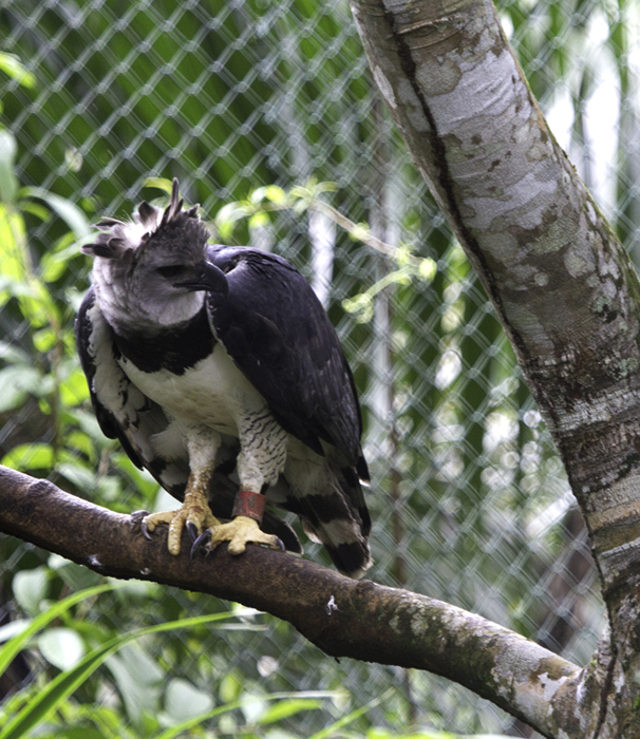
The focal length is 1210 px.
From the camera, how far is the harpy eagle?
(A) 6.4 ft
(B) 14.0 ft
A
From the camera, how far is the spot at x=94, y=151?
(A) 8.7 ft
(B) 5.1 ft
A
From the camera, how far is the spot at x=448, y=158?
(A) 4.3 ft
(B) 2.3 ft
A
